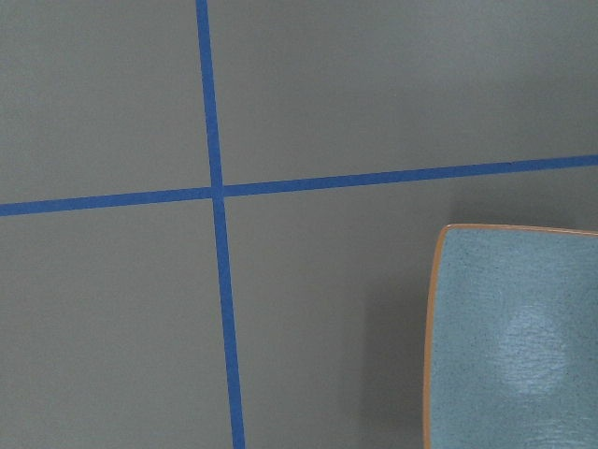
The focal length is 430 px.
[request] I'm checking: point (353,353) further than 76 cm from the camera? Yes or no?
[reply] no
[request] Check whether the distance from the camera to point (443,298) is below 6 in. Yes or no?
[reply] no
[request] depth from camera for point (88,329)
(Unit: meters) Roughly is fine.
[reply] 0.36 m
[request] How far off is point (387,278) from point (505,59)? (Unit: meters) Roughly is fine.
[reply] 0.24 m
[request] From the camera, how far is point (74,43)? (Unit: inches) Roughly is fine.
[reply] 15 in
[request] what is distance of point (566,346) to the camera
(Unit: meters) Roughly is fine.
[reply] 0.36 m
